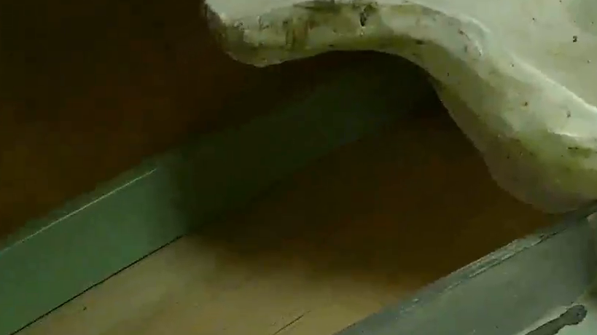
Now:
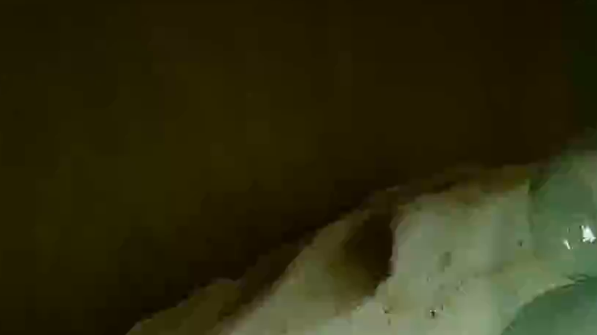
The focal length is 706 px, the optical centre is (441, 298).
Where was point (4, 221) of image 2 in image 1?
out of view
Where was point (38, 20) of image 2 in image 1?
out of view
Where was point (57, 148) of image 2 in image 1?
out of view
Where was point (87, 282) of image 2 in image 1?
out of view
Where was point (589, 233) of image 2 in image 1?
out of view
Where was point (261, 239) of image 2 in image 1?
out of view
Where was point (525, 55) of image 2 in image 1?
out of view
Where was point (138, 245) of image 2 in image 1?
out of view
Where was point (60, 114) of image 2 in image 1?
out of view
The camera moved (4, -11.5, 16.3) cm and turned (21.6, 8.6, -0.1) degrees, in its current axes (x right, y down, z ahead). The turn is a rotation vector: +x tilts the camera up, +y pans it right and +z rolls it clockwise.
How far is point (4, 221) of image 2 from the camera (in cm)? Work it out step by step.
Same point in image 1: out of view, so can't triangulate
Depth by eye ≈ 32.1 cm
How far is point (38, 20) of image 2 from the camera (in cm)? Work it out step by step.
Same point in image 1: out of view, so can't triangulate
Depth by eye ≈ 31.8 cm
